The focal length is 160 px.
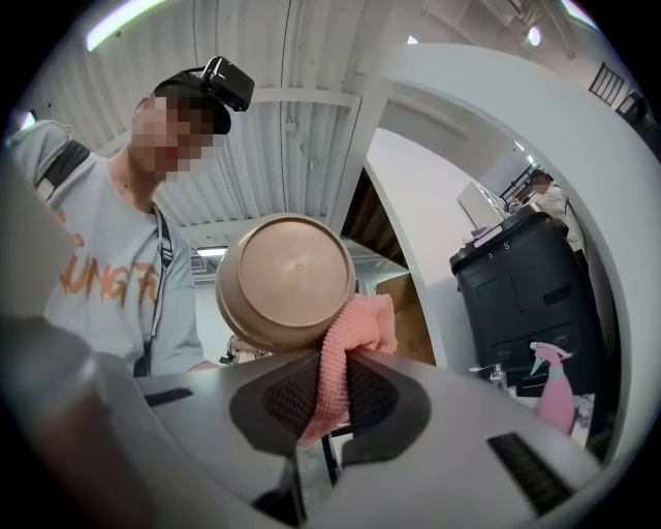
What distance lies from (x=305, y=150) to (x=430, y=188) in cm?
140.2

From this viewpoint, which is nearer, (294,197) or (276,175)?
(276,175)

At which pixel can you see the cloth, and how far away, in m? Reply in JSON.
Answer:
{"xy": [337, 358], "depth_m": 0.093}

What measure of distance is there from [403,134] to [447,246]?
300.2 cm

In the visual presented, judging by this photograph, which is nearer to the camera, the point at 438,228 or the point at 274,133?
the point at 438,228

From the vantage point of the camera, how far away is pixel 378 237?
8.528 ft

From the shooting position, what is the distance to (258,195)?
6.255 ft

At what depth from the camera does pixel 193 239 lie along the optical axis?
7.308 feet

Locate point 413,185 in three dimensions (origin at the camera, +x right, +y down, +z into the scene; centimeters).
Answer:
(77.9, -81.8, 130.5)

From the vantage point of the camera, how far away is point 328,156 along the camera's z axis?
1.57 m

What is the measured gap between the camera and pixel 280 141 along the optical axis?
4.325 feet

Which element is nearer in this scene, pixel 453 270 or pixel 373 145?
pixel 453 270

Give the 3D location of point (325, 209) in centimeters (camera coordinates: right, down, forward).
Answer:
(-11.2, -95.4, 235.3)

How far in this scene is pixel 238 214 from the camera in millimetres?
2124

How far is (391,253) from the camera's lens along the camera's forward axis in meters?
2.60

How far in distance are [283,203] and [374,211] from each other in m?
1.34

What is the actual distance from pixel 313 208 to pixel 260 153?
1.08 meters

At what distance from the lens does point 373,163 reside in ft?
4.42
